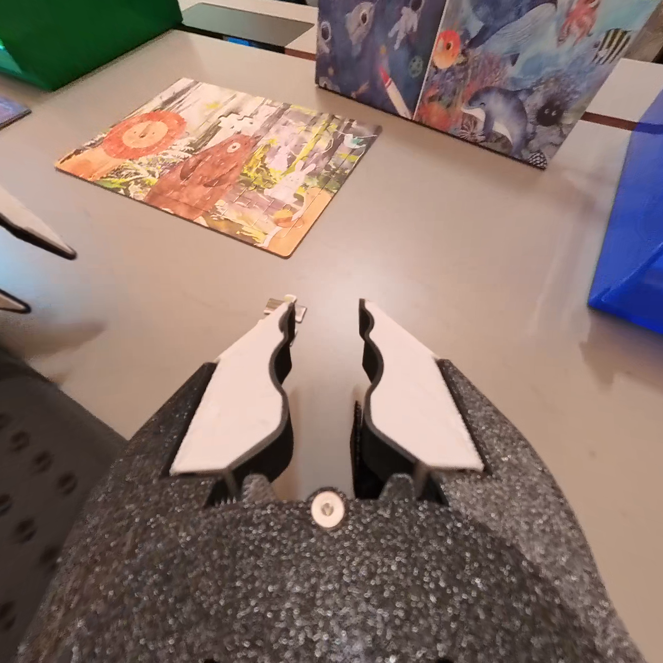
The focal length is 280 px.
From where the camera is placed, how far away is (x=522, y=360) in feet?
0.626

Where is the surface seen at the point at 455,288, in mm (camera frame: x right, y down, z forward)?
(98, -34, 220)

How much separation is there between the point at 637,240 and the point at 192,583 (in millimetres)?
271

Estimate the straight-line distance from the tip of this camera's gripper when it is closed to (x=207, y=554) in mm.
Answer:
120

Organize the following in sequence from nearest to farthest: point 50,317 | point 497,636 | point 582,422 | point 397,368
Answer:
point 497,636, point 397,368, point 582,422, point 50,317

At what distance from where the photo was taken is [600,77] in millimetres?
223

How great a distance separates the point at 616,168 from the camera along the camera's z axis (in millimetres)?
276

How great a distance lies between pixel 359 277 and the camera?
228 mm

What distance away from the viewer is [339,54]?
1.077 ft

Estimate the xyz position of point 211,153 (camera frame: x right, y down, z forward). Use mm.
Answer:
(-134, -199, 310)

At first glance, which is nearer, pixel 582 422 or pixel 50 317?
pixel 582 422

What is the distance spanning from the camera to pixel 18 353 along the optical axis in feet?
0.675

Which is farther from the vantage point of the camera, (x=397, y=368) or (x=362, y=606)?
(x=397, y=368)

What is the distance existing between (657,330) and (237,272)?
310mm

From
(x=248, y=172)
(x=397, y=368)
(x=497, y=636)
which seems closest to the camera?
(x=497, y=636)

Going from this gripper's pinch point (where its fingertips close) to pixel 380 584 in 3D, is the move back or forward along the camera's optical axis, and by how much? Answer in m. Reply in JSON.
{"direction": "back", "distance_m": 0.110}

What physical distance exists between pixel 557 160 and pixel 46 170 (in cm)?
54.4

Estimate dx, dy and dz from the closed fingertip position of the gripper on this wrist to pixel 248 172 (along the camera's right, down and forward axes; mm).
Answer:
(-86, -151, 140)

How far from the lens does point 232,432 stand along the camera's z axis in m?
0.070

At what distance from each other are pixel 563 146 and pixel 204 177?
1.250 feet

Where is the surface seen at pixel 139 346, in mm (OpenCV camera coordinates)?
(-142, 11, 206)

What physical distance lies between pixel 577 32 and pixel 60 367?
466 millimetres

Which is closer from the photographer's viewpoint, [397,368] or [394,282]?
[397,368]

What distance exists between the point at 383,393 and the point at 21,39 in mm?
601

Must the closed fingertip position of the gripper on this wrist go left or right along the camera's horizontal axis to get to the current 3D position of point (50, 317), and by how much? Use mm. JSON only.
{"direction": "left", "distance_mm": 220}

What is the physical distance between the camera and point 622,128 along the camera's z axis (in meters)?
0.306

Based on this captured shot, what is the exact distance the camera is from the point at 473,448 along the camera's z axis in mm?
66
